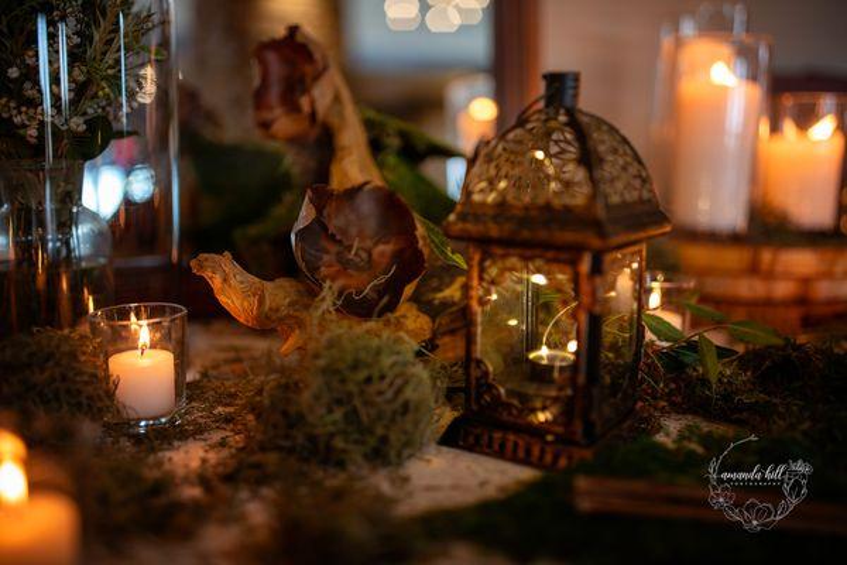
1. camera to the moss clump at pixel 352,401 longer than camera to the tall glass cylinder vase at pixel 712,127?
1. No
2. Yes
1.
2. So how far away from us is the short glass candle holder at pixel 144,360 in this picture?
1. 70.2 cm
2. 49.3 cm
1.
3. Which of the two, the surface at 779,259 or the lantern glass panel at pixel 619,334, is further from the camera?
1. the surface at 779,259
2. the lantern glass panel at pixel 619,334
1.
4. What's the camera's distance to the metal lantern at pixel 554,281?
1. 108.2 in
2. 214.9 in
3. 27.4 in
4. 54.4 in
3.
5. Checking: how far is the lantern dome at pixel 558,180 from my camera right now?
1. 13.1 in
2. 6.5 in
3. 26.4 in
3.
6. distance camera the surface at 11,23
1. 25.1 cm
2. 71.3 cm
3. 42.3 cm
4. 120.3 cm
2.
